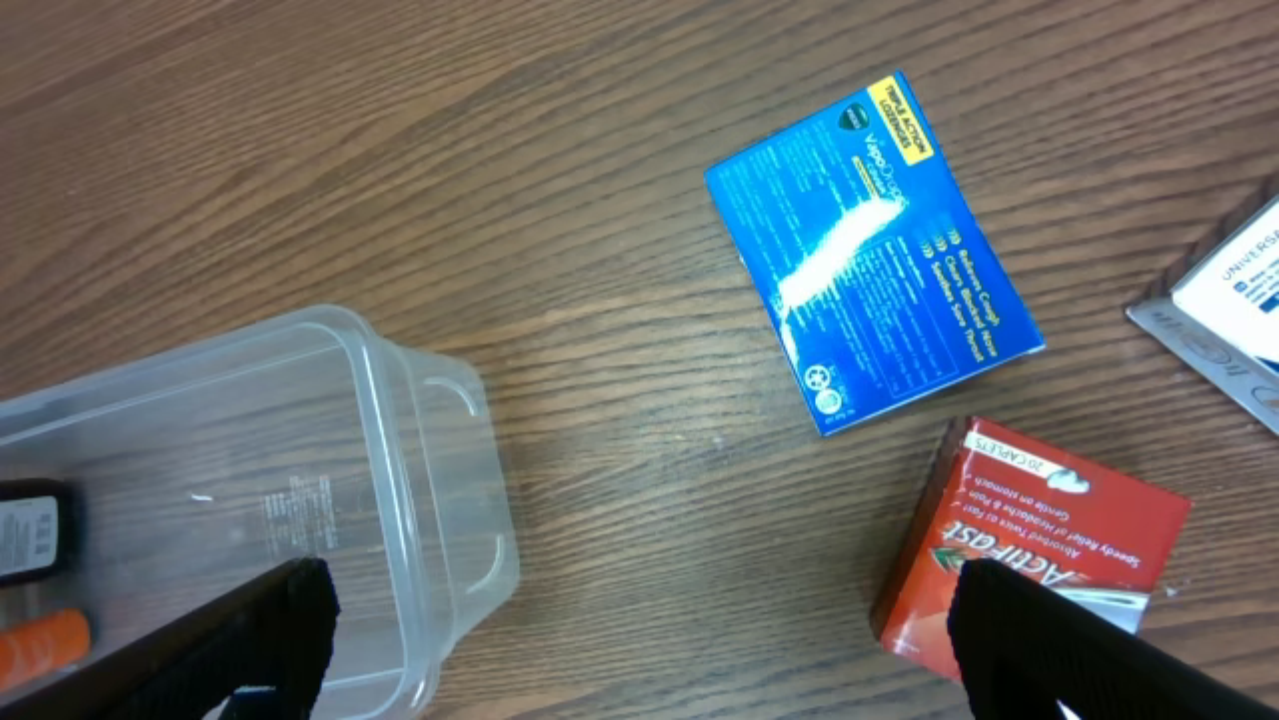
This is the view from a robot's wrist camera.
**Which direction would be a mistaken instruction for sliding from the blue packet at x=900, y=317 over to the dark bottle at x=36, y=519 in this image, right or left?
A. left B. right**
B.

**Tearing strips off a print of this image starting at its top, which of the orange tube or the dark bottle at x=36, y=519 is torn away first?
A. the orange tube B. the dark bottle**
B.

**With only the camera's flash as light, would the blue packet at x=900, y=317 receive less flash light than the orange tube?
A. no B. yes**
A.

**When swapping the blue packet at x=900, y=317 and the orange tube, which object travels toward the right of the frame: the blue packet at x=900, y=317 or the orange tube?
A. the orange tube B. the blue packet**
A.

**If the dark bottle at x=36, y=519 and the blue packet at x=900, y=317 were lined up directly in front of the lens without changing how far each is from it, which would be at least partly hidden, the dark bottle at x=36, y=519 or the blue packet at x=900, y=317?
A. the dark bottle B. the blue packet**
A.

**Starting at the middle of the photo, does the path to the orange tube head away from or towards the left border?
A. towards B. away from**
A.

